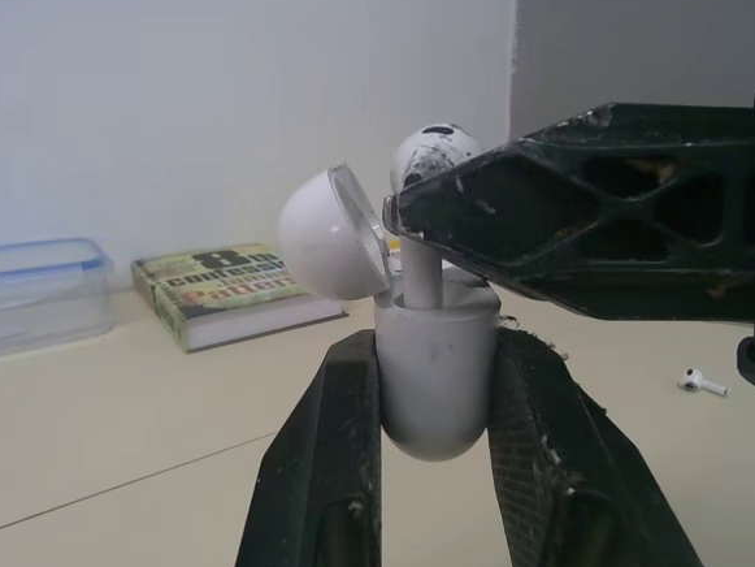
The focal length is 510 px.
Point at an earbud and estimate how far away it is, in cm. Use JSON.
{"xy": [691, 381], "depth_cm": 36.5}
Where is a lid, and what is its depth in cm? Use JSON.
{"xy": [79, 254], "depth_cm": 48.5}
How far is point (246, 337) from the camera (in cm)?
46.4
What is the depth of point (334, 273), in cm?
7.9
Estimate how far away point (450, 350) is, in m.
0.08
